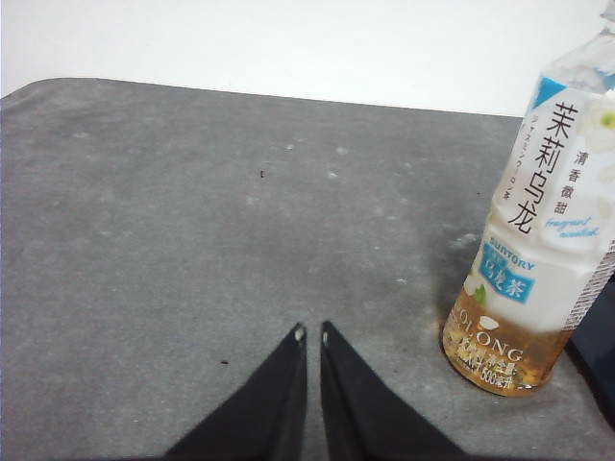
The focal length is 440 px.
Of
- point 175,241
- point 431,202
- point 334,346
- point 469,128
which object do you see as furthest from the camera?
point 469,128

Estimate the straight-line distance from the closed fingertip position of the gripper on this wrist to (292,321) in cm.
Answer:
16.9

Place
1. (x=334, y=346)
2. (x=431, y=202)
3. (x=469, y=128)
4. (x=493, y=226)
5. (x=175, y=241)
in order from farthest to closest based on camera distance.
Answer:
(x=469, y=128) > (x=431, y=202) > (x=175, y=241) > (x=493, y=226) > (x=334, y=346)

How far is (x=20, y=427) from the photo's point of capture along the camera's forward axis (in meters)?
0.212

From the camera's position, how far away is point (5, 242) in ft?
1.075

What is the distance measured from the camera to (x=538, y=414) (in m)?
0.245

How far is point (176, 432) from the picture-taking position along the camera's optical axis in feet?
0.715

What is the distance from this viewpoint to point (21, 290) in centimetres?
28.9

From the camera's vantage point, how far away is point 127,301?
0.951ft

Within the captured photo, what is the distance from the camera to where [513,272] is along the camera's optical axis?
19.9cm

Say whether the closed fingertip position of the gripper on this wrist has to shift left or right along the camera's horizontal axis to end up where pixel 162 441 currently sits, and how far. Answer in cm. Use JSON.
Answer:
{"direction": "left", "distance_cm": 7.5}

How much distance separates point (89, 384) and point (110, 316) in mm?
51

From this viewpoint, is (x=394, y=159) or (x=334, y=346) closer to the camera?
(x=334, y=346)

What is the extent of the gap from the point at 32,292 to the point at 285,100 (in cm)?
47.7

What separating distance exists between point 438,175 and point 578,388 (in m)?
0.286

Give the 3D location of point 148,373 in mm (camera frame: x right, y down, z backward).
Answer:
(-93, 80, -245)

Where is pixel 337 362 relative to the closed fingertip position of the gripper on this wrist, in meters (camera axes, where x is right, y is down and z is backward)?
(0.004, -0.001, 0.027)

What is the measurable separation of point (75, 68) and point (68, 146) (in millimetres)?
254

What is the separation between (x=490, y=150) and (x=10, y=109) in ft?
2.012

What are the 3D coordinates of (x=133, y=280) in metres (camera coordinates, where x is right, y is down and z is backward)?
(-0.127, 0.035, -0.306)

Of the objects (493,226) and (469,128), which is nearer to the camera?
(493,226)

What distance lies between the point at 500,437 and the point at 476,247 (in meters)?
0.185

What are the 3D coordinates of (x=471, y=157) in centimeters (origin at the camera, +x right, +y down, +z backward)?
(19.9, -9.4, -55.6)

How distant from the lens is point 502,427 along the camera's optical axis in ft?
0.773

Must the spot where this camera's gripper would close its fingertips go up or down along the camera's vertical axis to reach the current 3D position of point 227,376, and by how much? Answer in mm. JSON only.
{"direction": "down", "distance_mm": 53}

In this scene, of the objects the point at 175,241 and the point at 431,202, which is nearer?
the point at 175,241

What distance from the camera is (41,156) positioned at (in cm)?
44.5
